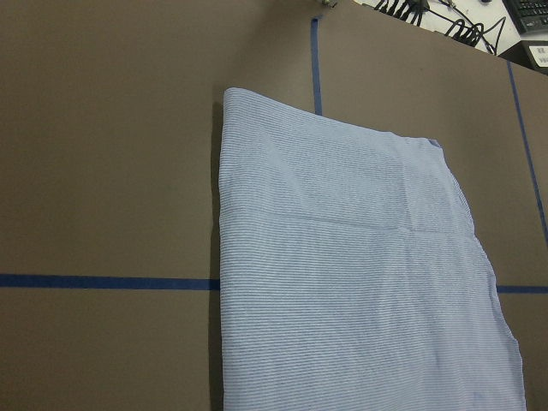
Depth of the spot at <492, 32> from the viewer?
roughly 90.7 cm

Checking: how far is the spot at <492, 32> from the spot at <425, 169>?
roughly 60.0 cm

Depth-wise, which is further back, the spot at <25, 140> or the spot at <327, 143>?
the spot at <327, 143>

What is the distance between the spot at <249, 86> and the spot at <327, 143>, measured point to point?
roughly 11.0 cm

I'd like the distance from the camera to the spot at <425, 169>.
roughly 52.5 cm

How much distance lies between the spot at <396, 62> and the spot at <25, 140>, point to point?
roughly 47.0 cm

